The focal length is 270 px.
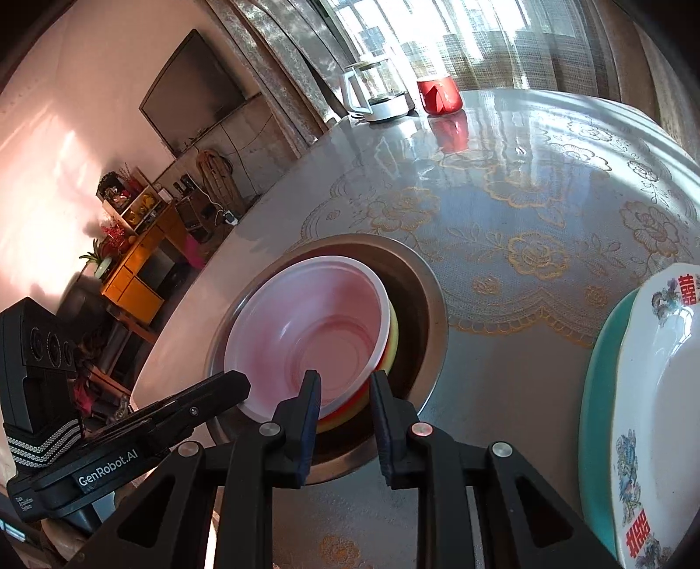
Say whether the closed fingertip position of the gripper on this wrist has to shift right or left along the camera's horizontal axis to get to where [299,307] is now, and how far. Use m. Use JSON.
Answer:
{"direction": "left", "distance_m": 0.034}

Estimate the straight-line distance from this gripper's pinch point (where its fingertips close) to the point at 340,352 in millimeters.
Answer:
57

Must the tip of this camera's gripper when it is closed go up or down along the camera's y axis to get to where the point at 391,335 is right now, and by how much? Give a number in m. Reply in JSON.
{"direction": "up", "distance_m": 0.022}

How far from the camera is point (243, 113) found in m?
1.149

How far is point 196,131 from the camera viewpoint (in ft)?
4.377

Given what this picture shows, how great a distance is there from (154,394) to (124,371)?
2.645 m

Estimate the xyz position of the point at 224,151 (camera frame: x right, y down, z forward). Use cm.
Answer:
(-79.3, -102.2, 143.8)

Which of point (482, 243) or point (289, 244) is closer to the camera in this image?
point (482, 243)

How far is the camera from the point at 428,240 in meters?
0.238

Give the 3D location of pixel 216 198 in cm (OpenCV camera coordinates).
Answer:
(-94.5, -80.0, 172.3)

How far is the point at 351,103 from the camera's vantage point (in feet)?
1.563

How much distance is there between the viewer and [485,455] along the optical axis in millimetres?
65

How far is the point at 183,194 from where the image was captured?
1981 mm

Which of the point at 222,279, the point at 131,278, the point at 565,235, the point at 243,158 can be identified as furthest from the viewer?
the point at 131,278

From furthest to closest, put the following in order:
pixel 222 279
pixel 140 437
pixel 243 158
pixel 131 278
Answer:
pixel 131 278 → pixel 243 158 → pixel 222 279 → pixel 140 437

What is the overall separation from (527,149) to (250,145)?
1.565 metres

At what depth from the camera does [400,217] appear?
0.276 metres

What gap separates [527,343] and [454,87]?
1.767 feet

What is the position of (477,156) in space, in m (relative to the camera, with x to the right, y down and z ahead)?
(0.181, -0.203, 0.293)

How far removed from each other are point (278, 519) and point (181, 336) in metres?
0.292

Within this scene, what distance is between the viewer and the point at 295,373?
0.192m

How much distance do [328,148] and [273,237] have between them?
31.7 cm

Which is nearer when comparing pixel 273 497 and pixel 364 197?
pixel 273 497

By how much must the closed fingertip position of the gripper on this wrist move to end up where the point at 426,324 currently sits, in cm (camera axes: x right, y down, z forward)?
(4.1, -2.7, 0.3)

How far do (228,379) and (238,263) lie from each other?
0.276 m

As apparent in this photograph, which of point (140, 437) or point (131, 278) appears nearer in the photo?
point (140, 437)

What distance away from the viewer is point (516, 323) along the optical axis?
15.7 centimetres
